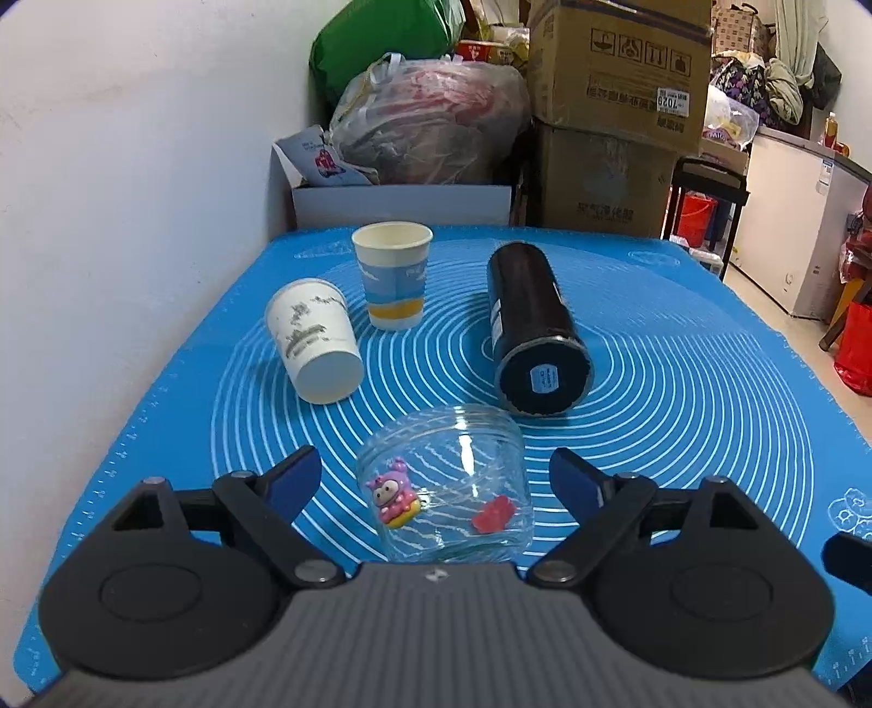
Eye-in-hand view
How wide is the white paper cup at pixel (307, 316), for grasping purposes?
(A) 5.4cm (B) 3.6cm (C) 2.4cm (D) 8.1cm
(A) 5.4cm
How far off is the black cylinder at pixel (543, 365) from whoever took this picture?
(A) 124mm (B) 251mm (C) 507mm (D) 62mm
(B) 251mm
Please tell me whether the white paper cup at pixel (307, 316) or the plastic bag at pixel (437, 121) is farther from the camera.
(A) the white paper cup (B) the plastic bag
(B) the plastic bag
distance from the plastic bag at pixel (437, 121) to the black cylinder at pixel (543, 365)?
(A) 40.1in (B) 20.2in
(B) 20.2in
